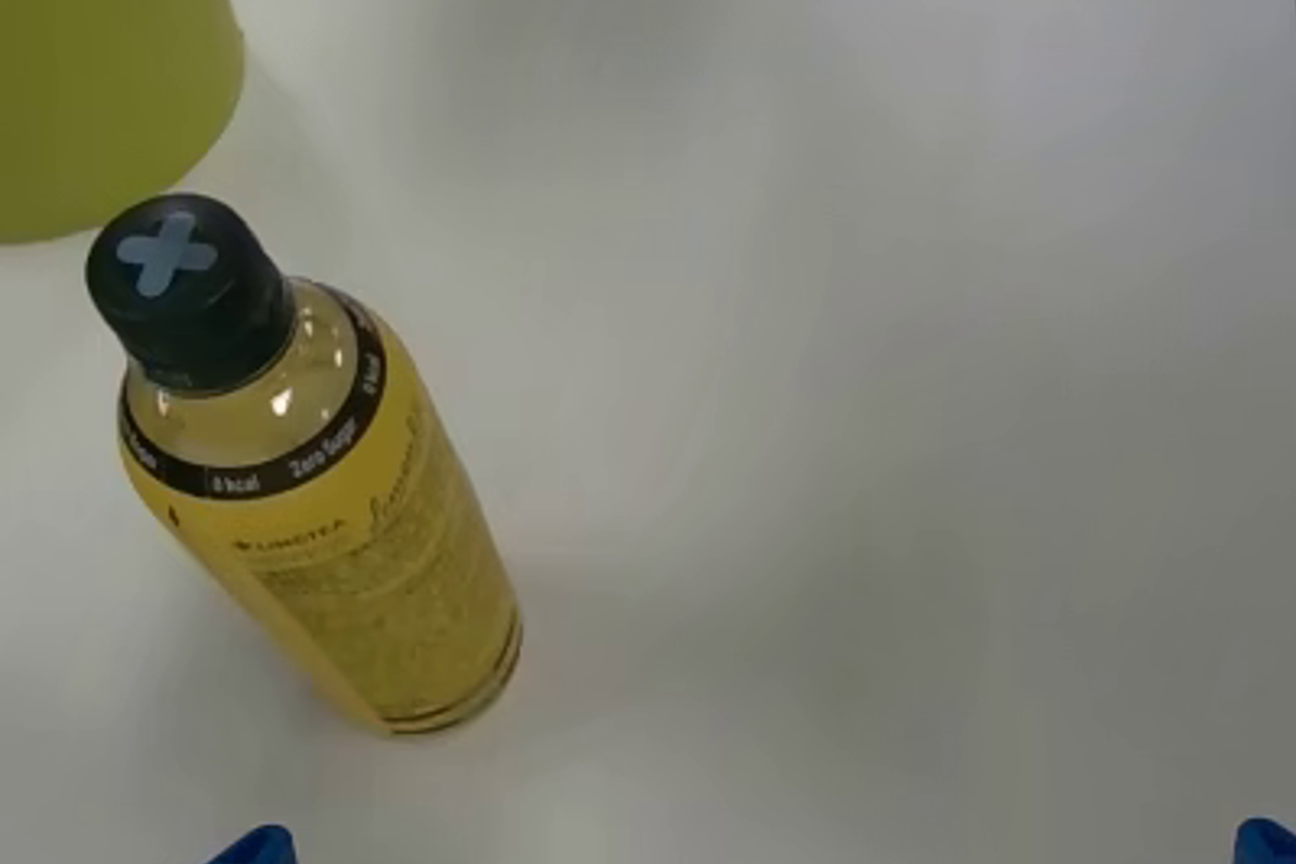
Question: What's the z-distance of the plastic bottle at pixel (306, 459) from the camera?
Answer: Looks like 253 mm.

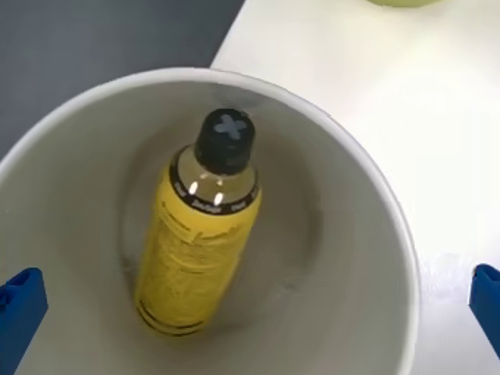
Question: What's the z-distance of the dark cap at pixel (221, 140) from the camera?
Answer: Looks like 307 mm.

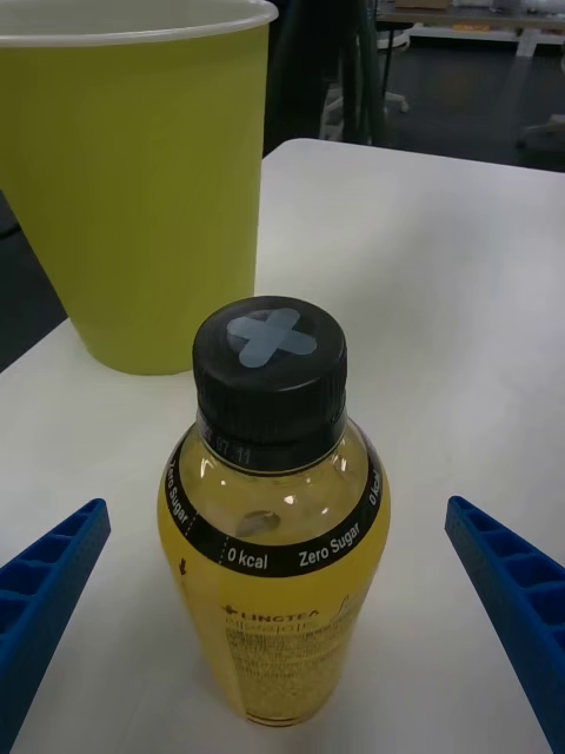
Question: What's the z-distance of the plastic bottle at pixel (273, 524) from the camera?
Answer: Looks like 98 mm.

